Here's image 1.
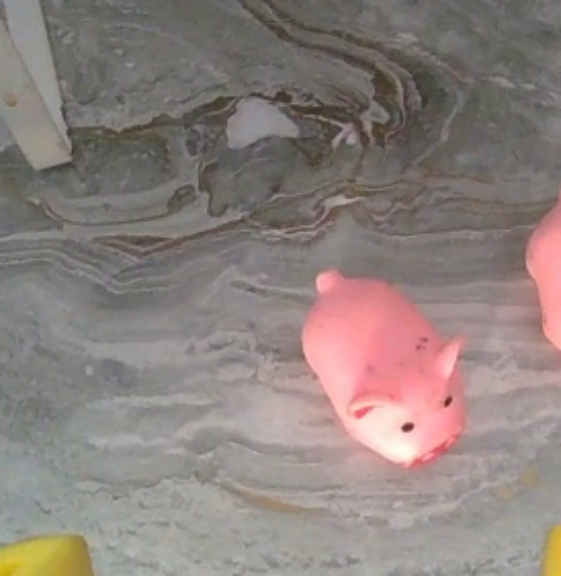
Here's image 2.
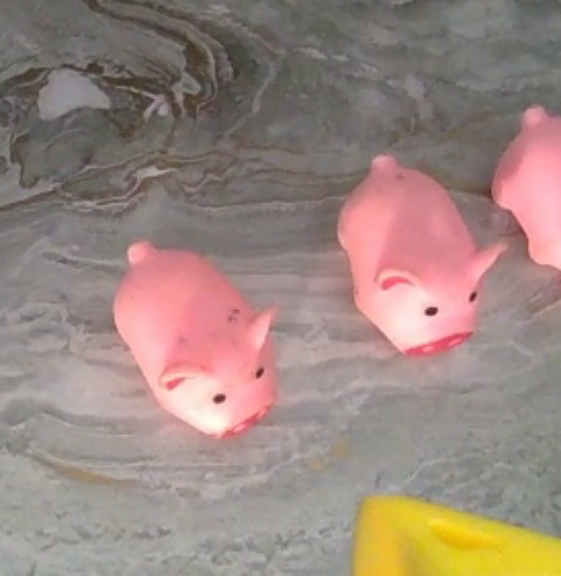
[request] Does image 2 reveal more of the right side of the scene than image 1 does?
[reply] Yes.
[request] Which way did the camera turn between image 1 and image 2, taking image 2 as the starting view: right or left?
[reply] Left.
